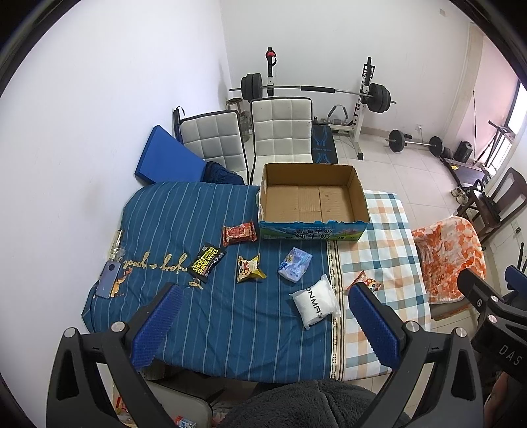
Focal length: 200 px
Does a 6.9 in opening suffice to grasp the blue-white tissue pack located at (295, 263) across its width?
yes
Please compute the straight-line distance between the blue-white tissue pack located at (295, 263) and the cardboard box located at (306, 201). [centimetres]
around 26.7 cm
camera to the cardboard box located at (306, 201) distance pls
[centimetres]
around 73.4 cm
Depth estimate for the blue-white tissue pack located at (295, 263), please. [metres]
around 0.564 m
